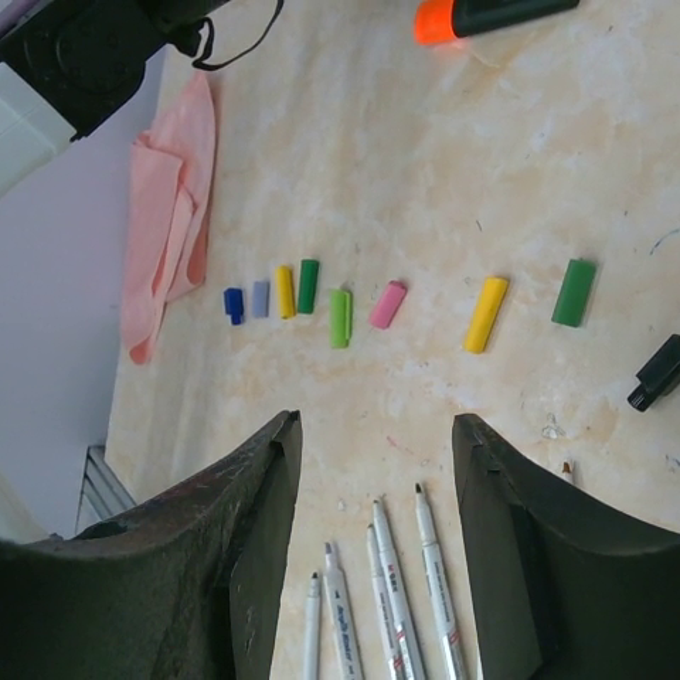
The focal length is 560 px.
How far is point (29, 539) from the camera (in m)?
0.46
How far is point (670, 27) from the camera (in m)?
0.24
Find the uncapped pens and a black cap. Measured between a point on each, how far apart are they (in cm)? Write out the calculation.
Uncapped pens: pixel (381, 597), depth ≈ 33.3 cm
Black cap: pixel (663, 371), depth ≈ 22.0 cm
Difference in the image plane ≈ 18.2 cm
Depth difference = 33.3 - 22.0 = 11.3 cm
Distance = √(difference in the image plane² + depth difference²) = √(18.2² + 11.3²) = 21.4 cm
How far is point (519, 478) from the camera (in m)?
0.10
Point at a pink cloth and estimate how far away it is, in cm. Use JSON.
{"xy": [174, 213], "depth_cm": 63.0}
